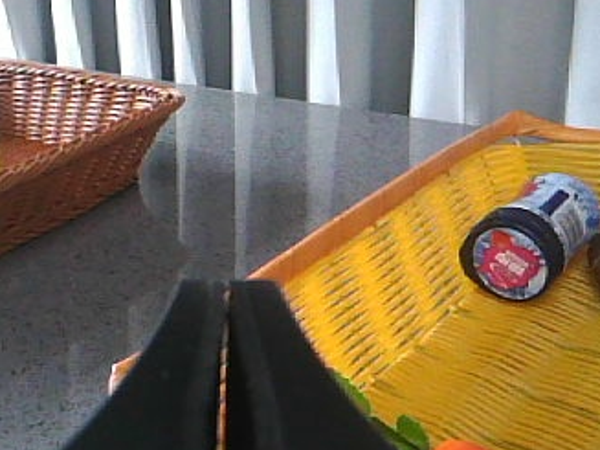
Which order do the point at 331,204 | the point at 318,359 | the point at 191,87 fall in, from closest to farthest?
the point at 318,359 < the point at 331,204 < the point at 191,87

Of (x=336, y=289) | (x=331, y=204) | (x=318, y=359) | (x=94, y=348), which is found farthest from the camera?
(x=331, y=204)

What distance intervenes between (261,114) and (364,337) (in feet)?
1.449

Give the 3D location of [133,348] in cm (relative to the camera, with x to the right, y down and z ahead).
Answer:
(-8.8, 6.4, 47.9)

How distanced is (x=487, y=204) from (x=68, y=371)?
0.261 m

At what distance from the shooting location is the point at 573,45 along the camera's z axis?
0.766 m

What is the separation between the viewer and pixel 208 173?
70.7 cm

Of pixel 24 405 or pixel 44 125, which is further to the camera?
pixel 44 125

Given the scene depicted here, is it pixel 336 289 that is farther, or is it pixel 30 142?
pixel 30 142

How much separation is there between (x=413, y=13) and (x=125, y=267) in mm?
414

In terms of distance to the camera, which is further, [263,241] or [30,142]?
[30,142]

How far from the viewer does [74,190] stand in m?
0.603

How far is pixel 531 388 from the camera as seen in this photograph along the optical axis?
43.9 centimetres

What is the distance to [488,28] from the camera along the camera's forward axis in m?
0.790

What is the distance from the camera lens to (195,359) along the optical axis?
91mm

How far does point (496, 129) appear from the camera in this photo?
1.930 feet

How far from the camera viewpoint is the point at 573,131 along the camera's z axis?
593 mm

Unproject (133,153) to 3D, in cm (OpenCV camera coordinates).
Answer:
(-12.1, -5.1, 64.8)

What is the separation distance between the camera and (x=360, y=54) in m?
0.864

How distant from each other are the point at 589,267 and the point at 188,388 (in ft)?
1.534

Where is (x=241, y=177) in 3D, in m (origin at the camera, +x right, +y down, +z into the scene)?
(-0.045, -0.037, 0.700)

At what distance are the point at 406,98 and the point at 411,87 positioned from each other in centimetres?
3.3
